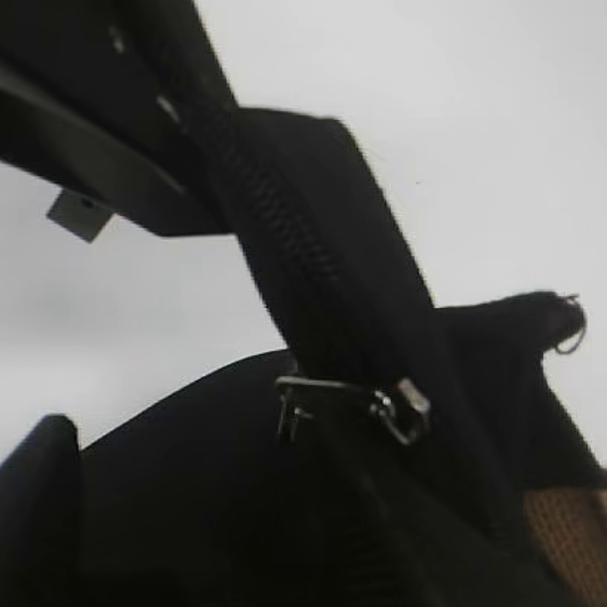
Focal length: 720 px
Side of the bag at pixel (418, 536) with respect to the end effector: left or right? Right.
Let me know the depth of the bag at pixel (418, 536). 0.082 m.
